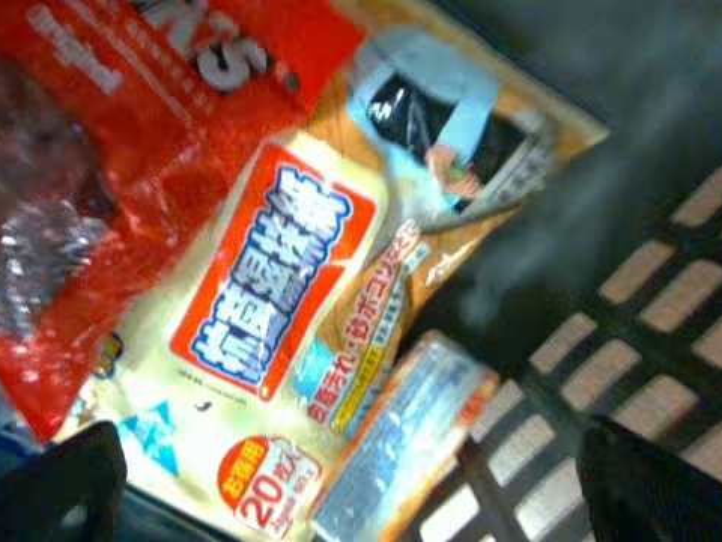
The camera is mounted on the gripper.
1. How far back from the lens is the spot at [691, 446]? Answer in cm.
about 12.3 cm
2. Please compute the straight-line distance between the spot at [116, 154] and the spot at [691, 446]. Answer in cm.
about 17.3 cm
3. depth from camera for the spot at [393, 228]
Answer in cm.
about 15.8 cm
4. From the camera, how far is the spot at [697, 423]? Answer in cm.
about 12.6 cm
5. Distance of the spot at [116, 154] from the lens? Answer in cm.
about 13.8 cm
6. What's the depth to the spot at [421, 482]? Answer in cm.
about 16.5 cm
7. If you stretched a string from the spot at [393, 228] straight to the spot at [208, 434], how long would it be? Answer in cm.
about 9.9 cm
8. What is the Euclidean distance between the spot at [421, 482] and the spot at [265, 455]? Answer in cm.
about 5.7 cm
